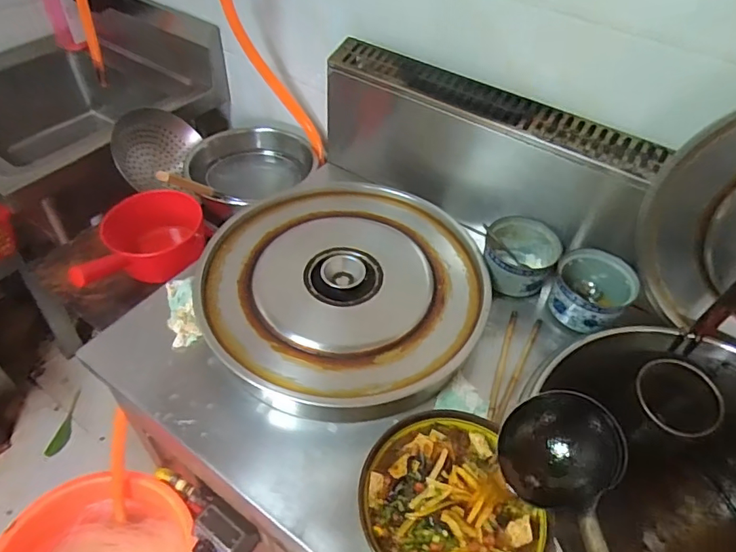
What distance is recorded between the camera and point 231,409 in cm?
76.3

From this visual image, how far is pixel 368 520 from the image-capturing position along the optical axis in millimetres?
580

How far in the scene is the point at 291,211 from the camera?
3.113 ft

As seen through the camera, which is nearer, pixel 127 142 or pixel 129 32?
pixel 127 142

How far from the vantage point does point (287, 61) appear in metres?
1.24

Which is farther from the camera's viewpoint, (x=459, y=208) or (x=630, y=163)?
(x=459, y=208)

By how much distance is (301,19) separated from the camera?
1.16 m

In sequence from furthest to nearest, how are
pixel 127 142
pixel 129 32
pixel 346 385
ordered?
1. pixel 129 32
2. pixel 127 142
3. pixel 346 385

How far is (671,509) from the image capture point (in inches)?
35.45

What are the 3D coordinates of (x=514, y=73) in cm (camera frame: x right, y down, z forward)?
(25.3, -35.1, 90.5)

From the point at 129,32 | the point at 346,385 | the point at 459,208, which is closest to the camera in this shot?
the point at 346,385

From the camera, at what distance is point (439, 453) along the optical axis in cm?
62.5

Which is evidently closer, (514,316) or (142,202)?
(514,316)

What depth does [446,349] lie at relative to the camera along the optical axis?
2.517ft

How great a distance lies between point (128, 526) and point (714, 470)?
1.17 m

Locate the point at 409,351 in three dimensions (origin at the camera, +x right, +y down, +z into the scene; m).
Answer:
(0.061, 0.111, 0.769)

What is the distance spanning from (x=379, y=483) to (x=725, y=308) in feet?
1.69

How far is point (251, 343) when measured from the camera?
0.76 metres

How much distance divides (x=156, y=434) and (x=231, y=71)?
38.43 inches

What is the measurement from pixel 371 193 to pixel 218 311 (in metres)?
0.36

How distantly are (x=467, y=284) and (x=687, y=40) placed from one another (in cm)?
47.6

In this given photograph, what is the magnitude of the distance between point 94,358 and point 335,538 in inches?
18.33

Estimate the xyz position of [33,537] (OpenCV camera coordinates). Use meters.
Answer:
(-0.667, 0.520, 1.037)
